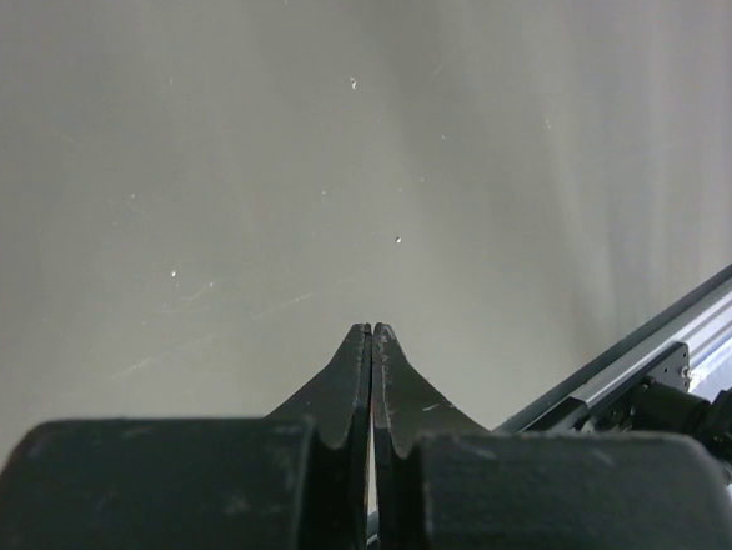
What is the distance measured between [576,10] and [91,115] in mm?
367

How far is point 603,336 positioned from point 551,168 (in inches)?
7.67

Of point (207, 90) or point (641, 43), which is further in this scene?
point (641, 43)

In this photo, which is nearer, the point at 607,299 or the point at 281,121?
the point at 281,121

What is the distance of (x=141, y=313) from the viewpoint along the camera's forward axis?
25.9 cm

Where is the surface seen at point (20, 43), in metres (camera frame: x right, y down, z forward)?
(-0.152, -0.102, 0.212)

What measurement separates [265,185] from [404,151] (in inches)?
3.94

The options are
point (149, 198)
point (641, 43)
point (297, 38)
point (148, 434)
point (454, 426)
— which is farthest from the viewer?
point (641, 43)

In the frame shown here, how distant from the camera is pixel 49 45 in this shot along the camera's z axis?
0.218 m

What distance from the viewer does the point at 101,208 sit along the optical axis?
0.240 m

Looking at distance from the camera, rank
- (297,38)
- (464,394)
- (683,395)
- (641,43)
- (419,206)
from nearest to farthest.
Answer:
(297,38), (419,206), (464,394), (641,43), (683,395)

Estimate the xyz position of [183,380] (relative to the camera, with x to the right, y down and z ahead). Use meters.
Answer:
(-0.104, 0.060, 0.276)

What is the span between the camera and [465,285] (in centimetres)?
37.7

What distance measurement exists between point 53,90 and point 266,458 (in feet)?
0.828

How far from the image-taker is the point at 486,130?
36.1 centimetres

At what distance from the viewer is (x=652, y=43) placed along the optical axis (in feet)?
1.475

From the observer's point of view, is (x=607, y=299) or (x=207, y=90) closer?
(x=207, y=90)

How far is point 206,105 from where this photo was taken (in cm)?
25.7

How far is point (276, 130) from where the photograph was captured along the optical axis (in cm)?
27.9

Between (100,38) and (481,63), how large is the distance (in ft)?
0.799

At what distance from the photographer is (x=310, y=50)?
281 mm

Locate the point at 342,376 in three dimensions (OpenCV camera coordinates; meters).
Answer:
(-0.005, 0.021, 0.101)

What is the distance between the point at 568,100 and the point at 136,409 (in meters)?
0.391
